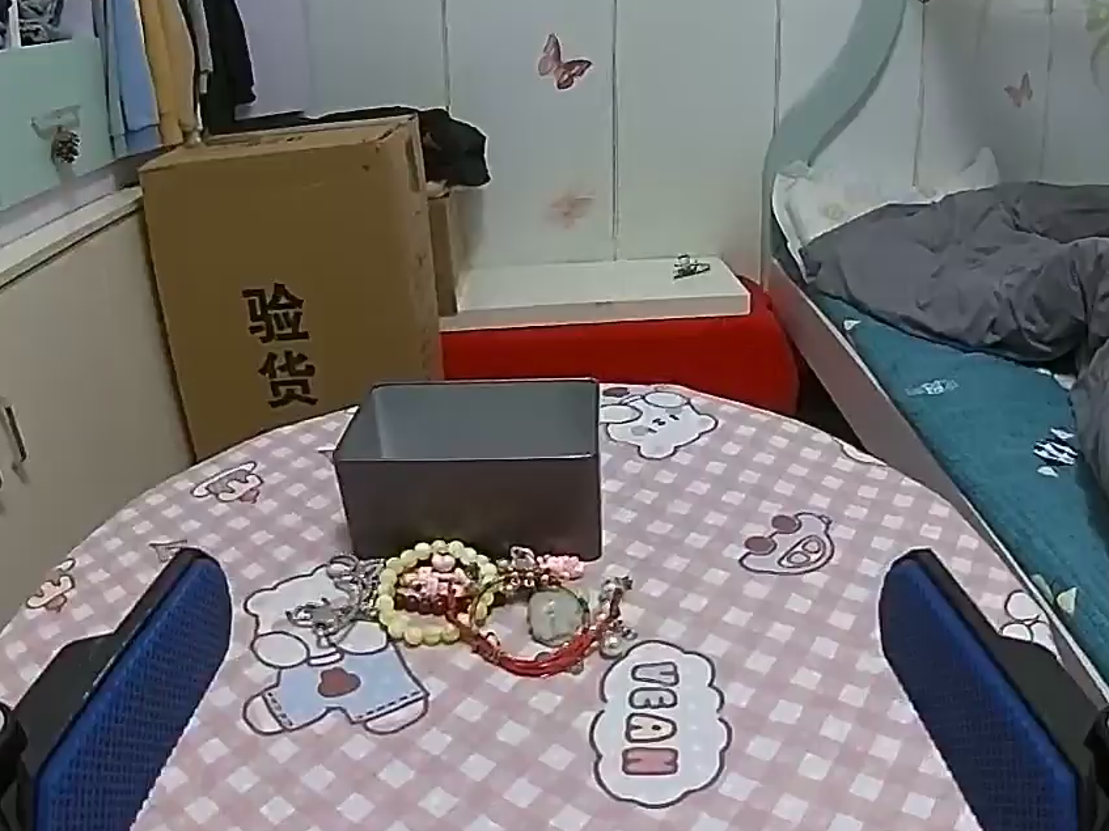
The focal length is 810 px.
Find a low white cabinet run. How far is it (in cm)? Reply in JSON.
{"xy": [12, 414], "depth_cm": 86.1}
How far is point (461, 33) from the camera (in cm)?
180.7
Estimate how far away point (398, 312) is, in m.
1.31
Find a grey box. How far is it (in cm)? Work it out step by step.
Pixel: (491, 467)
Edges: (337, 474), (599, 468)
Apparent span = √((599 - 337)² + (474 - 468)²) = 262 px
True span ≈ 14.0 cm
Distance = focal length · true span / apparent span = 810 · 14.0 / 262 = 43.3 cm
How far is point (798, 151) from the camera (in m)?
1.90
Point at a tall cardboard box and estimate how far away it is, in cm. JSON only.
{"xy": [295, 284], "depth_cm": 127.4}
